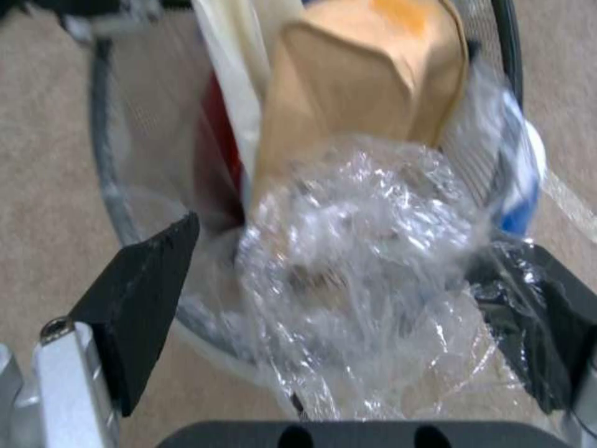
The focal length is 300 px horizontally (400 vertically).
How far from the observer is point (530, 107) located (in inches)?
24.75

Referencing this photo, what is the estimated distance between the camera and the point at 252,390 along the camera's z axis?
17.46 inches

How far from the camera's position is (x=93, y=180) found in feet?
1.860
